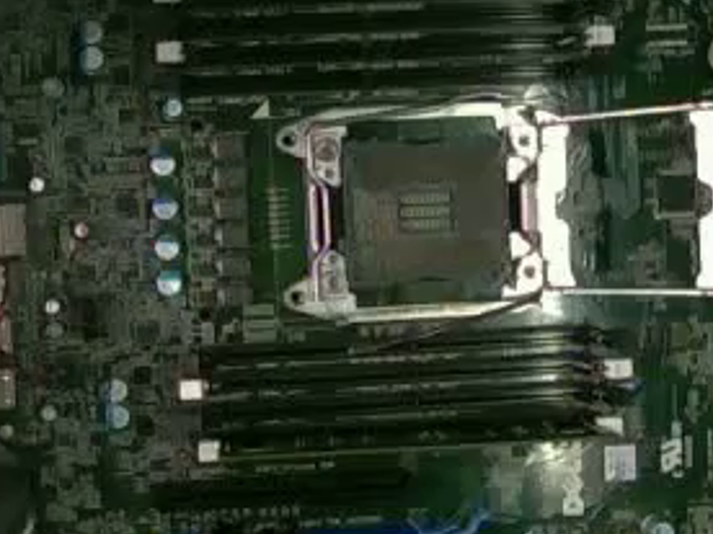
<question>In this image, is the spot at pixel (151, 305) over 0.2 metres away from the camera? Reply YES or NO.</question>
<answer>YES</answer>
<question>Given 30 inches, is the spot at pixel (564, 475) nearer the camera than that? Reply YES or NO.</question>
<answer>YES</answer>
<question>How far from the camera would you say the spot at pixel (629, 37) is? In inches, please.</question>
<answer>The spot at pixel (629, 37) sits 14.9 inches from the camera.</answer>
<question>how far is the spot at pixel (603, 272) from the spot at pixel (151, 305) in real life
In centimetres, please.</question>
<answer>Measured in 3D, the distance from the spot at pixel (151, 305) to the spot at pixel (603, 272) is 16.1 centimetres.</answer>
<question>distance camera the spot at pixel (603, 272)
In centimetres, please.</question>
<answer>The estimated depth of the spot at pixel (603, 272) from the camera is 37.9 centimetres.</answer>
